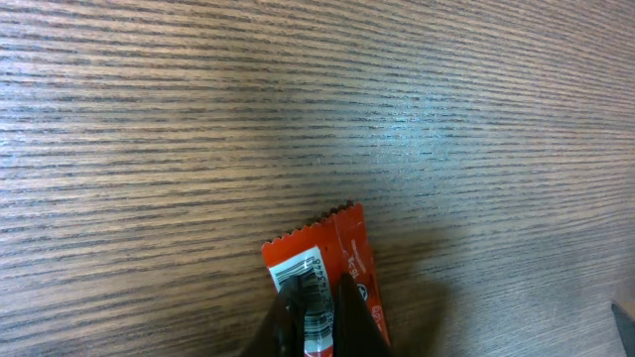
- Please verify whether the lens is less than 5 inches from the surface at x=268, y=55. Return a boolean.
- True
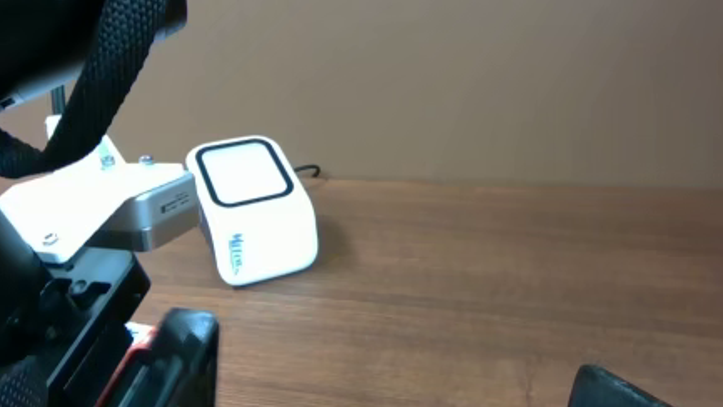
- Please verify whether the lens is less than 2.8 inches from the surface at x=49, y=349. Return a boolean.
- False
